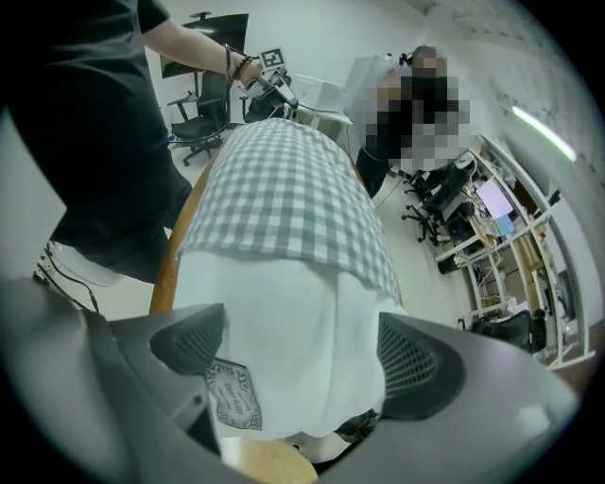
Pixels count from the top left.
Prompt: What is the direct line distance between the point at <420, 311> and the point at <193, 161>?
[a] 9.6 feet [b] 2.9 feet [c] 5.3 feet [d] 17.5 feet
Response: a

Prompt: How far is the point at <406, 258> from where the picture was taken?
[a] 15.6 feet [b] 6.6 feet [c] 4.3 feet [d] 10.2 feet
Response: c

Prompt: The point at <406, 236> to the point at <184, 155>, how far?
[a] 5.5 feet [b] 9.5 feet [c] 16.5 feet [d] 3.2 feet
Response: b

Prompt: Depth to the point at <193, 161>, please.
[a] 1.4 feet [b] 2.4 feet [c] 4.4 feet
Response: c

Prompt: Could you estimate how far the point at <403, 213> is from the camera?
[a] 1.3 feet [b] 2.1 feet [c] 3.4 feet [d] 5.6 feet
Response: d

